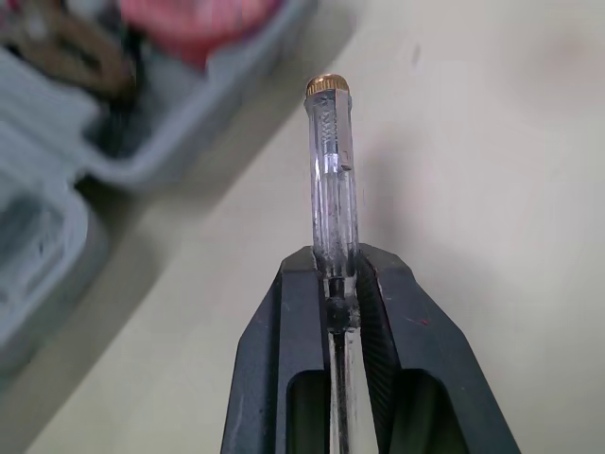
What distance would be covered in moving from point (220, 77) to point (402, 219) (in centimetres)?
7.9

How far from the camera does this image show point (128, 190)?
0.128 meters

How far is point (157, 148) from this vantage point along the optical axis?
0.119m

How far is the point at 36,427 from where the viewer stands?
0.108 meters

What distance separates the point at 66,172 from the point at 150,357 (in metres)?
0.064

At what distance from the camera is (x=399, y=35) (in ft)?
0.493

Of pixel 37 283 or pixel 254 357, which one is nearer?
pixel 254 357

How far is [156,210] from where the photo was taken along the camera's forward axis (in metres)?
0.127

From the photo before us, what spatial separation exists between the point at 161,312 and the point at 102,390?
28 millimetres

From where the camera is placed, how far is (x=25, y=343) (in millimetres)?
106

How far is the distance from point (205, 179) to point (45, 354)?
0.074 metres

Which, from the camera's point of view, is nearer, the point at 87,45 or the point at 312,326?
the point at 312,326

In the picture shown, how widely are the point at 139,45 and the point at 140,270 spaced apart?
3.47 inches

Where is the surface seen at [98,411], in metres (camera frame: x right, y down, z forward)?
(-0.061, 0.055, 0.110)

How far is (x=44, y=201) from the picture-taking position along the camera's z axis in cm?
11.5

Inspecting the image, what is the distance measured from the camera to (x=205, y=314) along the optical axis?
0.387ft

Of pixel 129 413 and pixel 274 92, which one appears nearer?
pixel 129 413

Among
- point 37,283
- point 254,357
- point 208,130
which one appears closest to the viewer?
point 254,357

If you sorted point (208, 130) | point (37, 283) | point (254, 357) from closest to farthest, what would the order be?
point (254, 357)
point (37, 283)
point (208, 130)

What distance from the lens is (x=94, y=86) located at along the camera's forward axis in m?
0.130

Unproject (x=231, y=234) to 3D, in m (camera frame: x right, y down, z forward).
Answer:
(-0.024, 0.002, 0.125)

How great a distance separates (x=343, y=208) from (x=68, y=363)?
96 mm

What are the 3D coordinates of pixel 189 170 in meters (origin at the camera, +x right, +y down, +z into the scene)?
(-0.040, -0.020, 0.131)
